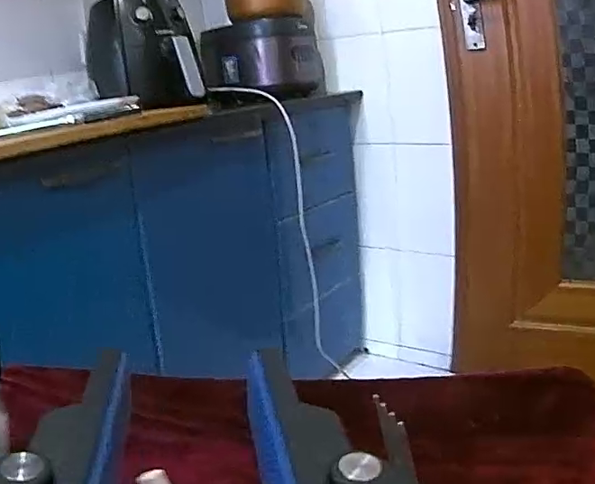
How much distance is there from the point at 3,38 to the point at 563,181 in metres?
1.366

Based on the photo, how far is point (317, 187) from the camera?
1.380m

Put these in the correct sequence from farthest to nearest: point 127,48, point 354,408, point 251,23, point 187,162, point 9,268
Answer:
point 251,23, point 127,48, point 187,162, point 9,268, point 354,408

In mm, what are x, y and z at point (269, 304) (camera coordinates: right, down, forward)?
(-64, 144, 1266)

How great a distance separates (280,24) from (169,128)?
1.728 feet

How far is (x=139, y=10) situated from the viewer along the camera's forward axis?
109.1 centimetres

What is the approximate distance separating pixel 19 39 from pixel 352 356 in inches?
50.57

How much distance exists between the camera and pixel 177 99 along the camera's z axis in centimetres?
116.8

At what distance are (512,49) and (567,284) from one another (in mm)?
557

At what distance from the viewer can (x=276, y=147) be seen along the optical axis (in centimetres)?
122.2

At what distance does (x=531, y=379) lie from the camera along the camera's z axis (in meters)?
0.421

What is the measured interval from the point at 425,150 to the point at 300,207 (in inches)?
15.01

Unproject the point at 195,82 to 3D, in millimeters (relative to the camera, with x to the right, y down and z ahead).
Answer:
(-212, -340, 1133)

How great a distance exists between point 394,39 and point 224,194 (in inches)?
25.54

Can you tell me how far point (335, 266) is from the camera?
1.491m

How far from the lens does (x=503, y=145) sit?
1.214 m

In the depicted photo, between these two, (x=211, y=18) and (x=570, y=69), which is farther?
(x=211, y=18)

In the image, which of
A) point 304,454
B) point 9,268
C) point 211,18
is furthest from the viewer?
point 211,18

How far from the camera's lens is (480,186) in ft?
4.171

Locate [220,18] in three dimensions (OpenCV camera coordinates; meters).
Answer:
(-0.226, -0.710, 1.650)

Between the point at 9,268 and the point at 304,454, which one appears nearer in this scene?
the point at 304,454

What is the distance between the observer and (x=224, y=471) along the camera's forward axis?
347mm
